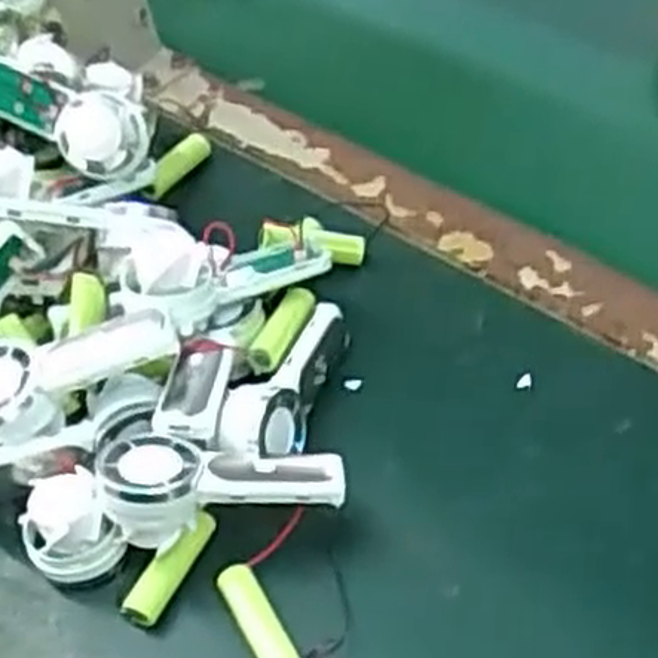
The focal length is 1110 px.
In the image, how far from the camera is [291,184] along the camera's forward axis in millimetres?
641

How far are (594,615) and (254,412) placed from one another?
164 mm

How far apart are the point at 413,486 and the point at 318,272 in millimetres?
117

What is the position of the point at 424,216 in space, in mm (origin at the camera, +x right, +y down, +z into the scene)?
(50, -58, 587)

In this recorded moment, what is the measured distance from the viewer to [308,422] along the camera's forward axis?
1.663 feet

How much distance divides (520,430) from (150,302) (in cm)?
16.7

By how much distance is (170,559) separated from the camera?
1.469 feet

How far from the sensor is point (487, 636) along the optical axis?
0.41 metres

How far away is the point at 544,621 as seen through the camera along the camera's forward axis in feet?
1.33

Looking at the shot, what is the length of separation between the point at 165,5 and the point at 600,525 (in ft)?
1.92

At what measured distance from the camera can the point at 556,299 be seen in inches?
20.99

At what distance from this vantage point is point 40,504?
457 millimetres

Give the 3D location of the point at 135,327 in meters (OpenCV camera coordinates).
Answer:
(-0.081, 0.001, 0.484)

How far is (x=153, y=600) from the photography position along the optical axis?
1.448 ft

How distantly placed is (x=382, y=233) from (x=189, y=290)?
127mm

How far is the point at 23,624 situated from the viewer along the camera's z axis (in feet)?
1.50

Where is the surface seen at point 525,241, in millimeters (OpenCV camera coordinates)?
(99, -44, 562)

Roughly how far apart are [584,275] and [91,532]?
0.847ft
